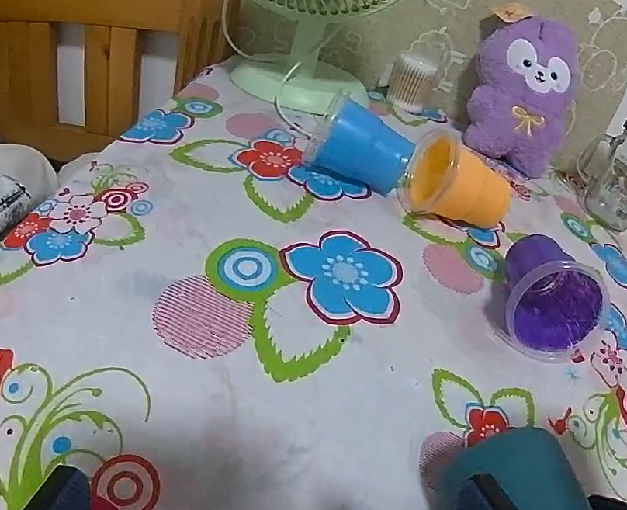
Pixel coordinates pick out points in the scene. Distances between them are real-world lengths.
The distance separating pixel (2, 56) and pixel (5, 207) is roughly 0.411 m.
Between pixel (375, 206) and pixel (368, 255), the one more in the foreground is pixel (368, 255).
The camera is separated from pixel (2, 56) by 0.659 m.
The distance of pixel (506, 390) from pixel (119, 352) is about 0.234 m.
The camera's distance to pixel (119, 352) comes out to 0.229 m.
